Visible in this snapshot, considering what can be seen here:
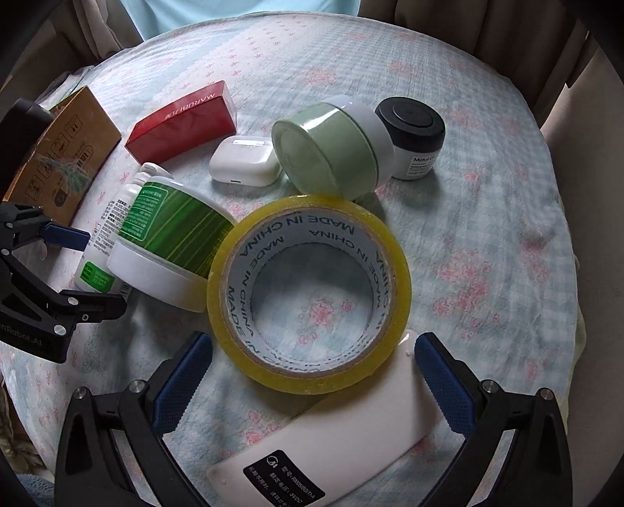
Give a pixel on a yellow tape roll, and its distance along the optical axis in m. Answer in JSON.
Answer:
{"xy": [307, 292], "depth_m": 0.143}

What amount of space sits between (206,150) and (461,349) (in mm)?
250

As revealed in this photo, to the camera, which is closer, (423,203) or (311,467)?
(311,467)

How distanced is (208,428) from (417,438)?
12.8 centimetres

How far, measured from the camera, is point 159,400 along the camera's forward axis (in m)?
0.06

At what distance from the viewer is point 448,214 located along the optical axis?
157 mm

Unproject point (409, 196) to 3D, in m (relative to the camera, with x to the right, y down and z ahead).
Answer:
(0.070, -0.048, 0.160)

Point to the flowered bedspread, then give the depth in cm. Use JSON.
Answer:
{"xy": [488, 218], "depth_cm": 15.7}

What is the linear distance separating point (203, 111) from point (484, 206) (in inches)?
9.68

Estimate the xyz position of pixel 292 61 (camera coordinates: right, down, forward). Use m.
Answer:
(-0.025, -0.261, 0.231)

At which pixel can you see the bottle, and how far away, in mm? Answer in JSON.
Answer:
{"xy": [104, 229], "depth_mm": 117}

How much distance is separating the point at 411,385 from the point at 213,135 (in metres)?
0.24

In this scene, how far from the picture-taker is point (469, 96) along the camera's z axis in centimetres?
22.0

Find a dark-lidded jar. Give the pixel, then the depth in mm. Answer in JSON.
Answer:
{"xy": [413, 135], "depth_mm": 124}

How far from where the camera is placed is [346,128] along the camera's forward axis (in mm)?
105

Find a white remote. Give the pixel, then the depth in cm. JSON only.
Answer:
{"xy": [339, 441], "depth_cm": 10.8}

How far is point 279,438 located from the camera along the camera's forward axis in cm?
10.9

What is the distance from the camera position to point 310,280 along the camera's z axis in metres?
0.14

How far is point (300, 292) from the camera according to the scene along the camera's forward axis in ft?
0.47

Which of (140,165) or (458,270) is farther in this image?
(140,165)

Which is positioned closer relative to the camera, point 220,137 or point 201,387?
point 201,387

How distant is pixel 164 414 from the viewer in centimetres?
6.1
